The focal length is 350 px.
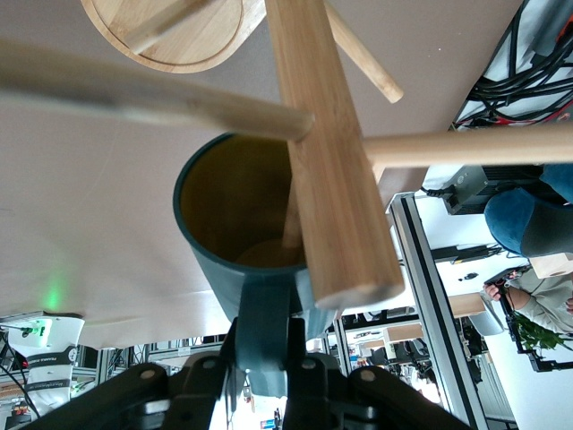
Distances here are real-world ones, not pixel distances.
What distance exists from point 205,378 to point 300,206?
0.206ft

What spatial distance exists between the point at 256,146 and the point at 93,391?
11.7 centimetres

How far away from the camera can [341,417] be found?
0.108 metres

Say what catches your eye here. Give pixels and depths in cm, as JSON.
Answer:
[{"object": "cup", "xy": [219, 278], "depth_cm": 13.7}, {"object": "peg", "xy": [134, 89], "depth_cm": 6.5}]

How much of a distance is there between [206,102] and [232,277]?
7.1 cm

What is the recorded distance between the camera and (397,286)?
0.084 meters

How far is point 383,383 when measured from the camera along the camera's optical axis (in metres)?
0.105

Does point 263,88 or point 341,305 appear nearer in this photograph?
point 341,305

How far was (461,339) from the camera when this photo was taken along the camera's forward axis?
1.786 feet

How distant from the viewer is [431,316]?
55.9 centimetres

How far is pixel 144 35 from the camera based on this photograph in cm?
17.2

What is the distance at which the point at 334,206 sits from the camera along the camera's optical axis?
0.304 feet

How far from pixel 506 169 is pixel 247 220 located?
1.796ft

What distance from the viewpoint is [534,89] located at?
0.422 metres

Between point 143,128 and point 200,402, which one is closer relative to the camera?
point 200,402

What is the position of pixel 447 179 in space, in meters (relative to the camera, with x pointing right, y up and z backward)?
(0.298, 0.075, -0.654)

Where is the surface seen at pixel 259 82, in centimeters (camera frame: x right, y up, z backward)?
(-3.3, 15.1, -38.4)

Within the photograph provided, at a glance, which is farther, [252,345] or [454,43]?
[454,43]
